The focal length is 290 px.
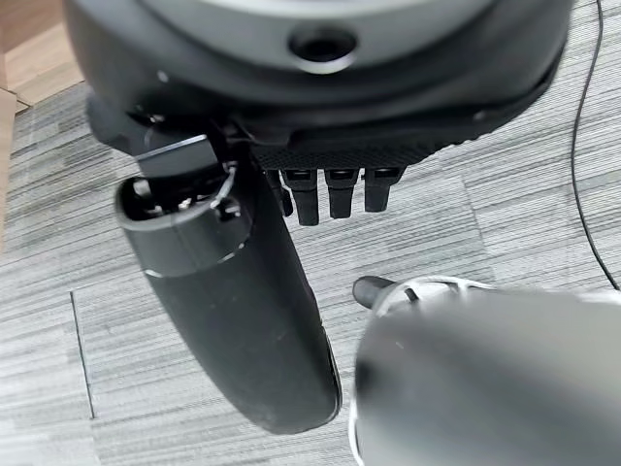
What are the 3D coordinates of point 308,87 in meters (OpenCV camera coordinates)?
(0.000, -0.026, 0.049)

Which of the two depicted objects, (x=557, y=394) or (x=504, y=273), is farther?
(x=504, y=273)

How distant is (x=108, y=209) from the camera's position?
2.380ft

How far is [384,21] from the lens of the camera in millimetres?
41

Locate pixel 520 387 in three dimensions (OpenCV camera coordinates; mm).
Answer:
(56, 39, 79)

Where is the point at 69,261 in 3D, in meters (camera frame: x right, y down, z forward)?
(-0.612, 0.044, 0.747)

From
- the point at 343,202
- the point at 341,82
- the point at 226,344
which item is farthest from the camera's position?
the point at 343,202

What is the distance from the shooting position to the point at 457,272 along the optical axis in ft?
1.82

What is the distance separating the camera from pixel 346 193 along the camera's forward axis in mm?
136

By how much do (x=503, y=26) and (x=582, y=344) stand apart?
0.286 feet

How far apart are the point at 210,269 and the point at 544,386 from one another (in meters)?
0.09

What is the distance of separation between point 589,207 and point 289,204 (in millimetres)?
621

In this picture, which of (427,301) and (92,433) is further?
(92,433)

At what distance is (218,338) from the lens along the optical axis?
71mm

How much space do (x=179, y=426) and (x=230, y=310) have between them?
75.6 centimetres

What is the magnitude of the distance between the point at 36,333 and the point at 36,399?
17.1 cm

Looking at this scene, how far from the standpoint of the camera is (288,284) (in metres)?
0.07

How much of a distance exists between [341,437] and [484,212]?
51.6 cm

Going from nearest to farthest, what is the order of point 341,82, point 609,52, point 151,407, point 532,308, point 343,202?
1. point 341,82
2. point 532,308
3. point 343,202
4. point 609,52
5. point 151,407

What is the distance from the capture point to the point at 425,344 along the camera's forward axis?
99 millimetres

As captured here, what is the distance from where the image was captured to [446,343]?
9.5cm

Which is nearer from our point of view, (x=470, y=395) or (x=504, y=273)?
(x=470, y=395)

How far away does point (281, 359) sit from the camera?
0.261ft
